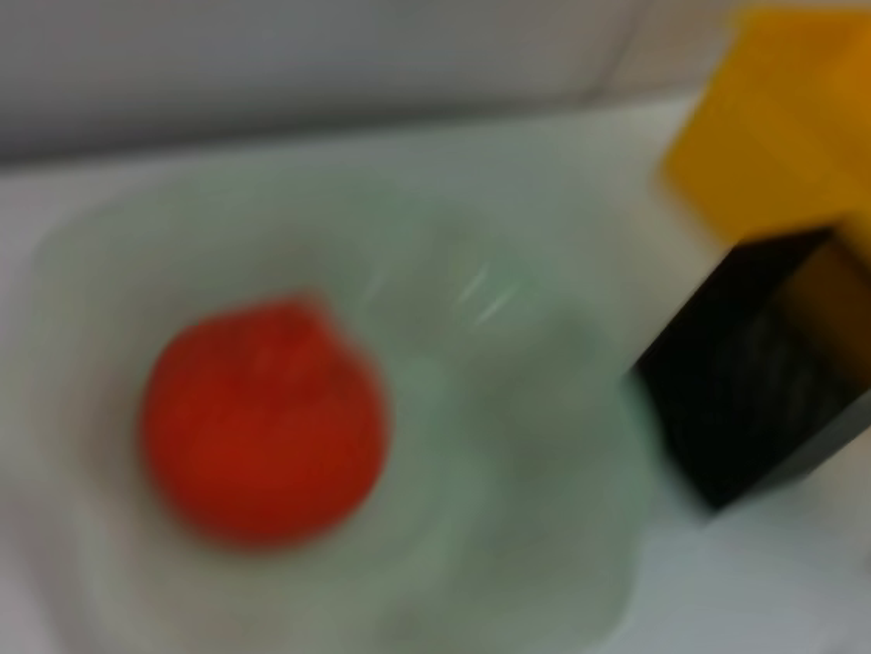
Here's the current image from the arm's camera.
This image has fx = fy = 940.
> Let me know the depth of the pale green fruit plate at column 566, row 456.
Depth: 36.1 cm.
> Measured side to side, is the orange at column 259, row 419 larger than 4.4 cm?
yes
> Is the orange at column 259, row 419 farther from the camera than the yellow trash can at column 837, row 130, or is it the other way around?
The yellow trash can is more distant.
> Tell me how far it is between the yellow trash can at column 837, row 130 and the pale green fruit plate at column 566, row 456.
Just about 21.9 cm.
